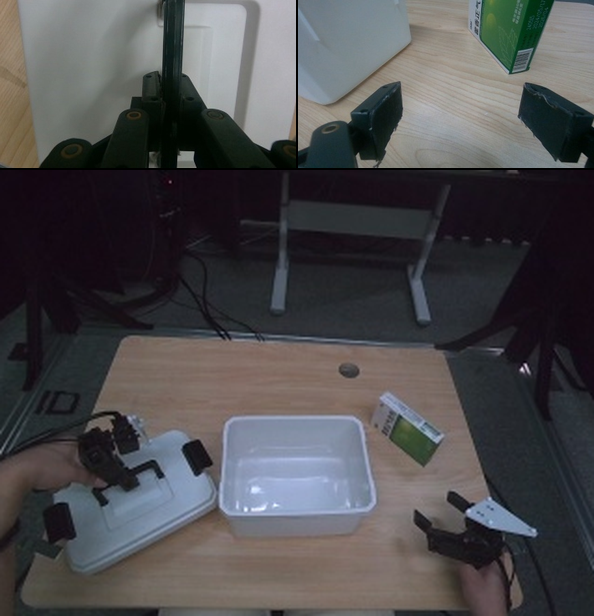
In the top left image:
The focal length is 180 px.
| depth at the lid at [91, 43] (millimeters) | 159 |
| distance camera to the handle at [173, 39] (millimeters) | 75 |
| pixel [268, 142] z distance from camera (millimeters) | 195 |
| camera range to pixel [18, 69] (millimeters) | 158 |
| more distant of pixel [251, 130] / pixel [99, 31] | pixel [251, 130] |
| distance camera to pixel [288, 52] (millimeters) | 176 |
